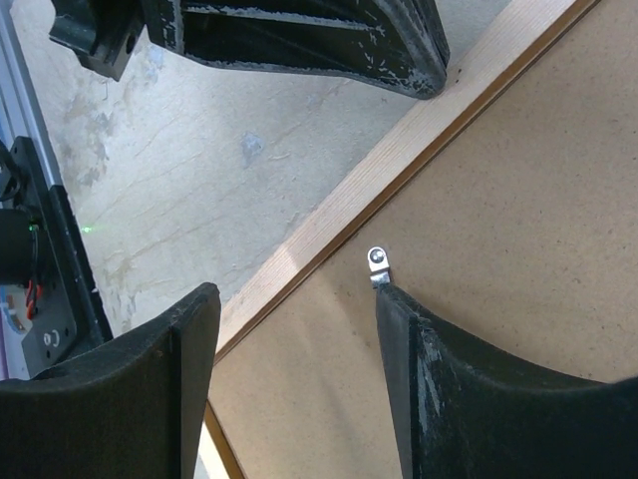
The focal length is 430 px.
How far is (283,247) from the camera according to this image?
0.183m

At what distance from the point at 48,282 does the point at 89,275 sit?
4.0cm

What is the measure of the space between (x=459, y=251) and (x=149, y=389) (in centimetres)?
10.8

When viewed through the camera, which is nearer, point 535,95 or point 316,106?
point 535,95

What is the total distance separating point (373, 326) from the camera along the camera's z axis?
16.8 centimetres

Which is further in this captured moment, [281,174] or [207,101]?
[207,101]

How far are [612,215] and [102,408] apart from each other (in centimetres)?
13.4

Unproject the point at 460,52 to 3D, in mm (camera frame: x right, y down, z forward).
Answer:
(50, -67, 157)

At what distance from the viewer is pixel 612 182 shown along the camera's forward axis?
4.88 inches

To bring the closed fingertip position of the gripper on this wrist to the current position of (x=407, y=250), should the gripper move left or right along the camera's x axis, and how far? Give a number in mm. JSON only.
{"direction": "right", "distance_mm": 39}

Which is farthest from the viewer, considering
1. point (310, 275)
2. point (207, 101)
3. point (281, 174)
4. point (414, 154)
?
point (207, 101)

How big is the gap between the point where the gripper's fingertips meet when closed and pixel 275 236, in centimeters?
6.5

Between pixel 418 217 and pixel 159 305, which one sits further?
pixel 159 305

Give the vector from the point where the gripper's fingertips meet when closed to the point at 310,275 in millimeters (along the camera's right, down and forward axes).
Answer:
(4, -2, 35)

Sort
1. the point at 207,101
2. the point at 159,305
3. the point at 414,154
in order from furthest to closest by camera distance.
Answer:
the point at 159,305 > the point at 207,101 > the point at 414,154

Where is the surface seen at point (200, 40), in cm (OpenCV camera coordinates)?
(-3.3, -5.6, 12.1)

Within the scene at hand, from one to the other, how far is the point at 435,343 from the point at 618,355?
68mm

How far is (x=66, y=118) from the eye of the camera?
1.130ft

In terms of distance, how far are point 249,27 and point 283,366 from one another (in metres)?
0.137

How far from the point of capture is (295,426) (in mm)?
189

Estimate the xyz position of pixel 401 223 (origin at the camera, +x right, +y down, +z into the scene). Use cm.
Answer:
(3.0, -0.6, 16.1)

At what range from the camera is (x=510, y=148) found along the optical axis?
0.457 ft

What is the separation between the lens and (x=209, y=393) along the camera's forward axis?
0.728 ft

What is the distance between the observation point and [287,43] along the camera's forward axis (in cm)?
12.8

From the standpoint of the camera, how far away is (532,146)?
0.135 m

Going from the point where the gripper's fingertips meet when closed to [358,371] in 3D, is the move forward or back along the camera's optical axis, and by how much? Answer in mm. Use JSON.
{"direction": "forward", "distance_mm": 22}

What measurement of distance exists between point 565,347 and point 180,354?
11.0 cm
